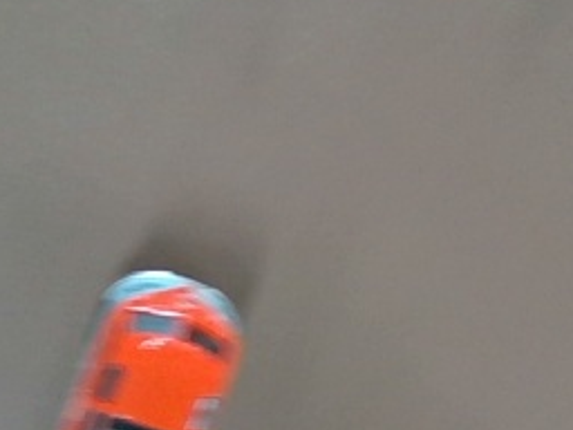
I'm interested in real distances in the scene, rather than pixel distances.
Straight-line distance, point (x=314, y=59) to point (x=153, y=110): 6.2 cm.
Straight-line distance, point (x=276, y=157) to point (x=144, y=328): 8.2 cm.
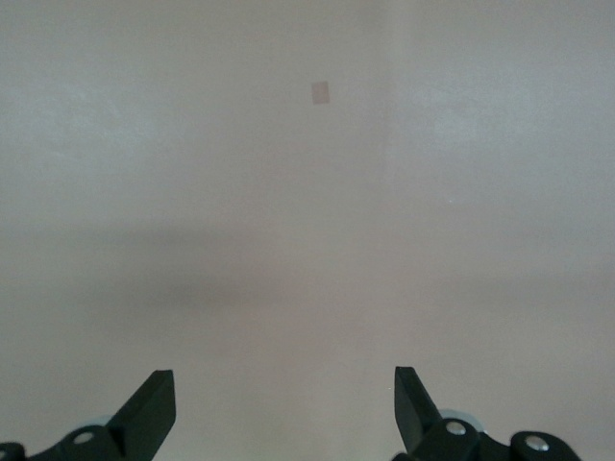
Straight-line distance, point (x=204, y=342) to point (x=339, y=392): 23.5 cm.
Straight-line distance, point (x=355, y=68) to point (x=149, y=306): 46.9 cm.
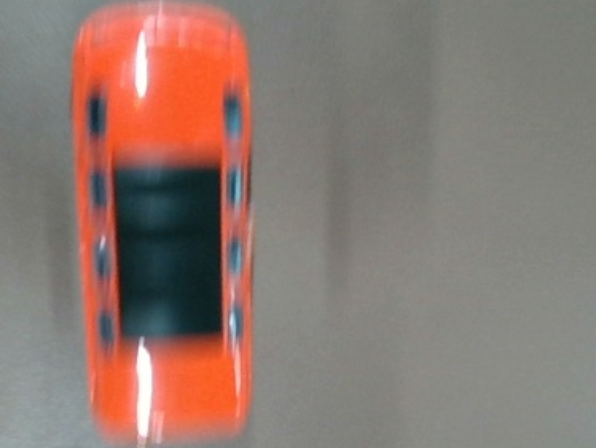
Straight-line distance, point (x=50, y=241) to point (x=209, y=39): 8.9 cm.
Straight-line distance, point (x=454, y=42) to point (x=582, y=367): 13.5 cm.
